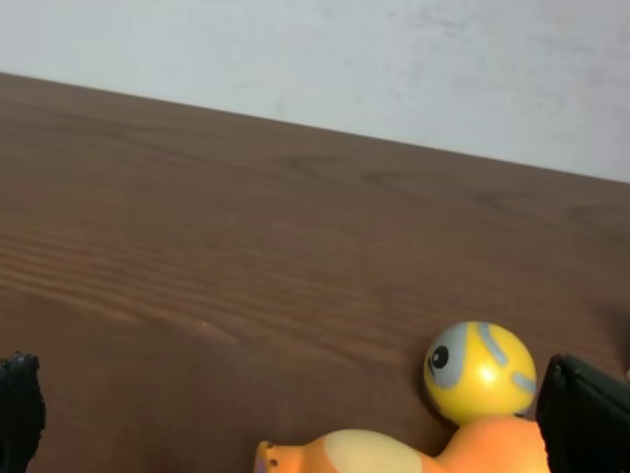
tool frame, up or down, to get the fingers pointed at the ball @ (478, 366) down
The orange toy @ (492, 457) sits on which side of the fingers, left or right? right
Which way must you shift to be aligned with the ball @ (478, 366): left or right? right
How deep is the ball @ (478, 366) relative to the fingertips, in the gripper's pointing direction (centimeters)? about 13.0 cm
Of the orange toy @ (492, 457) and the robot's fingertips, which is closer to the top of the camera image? the robot's fingertips
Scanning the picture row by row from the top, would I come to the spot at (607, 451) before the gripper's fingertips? no
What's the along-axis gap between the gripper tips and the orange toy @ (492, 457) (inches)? about 2.9 in
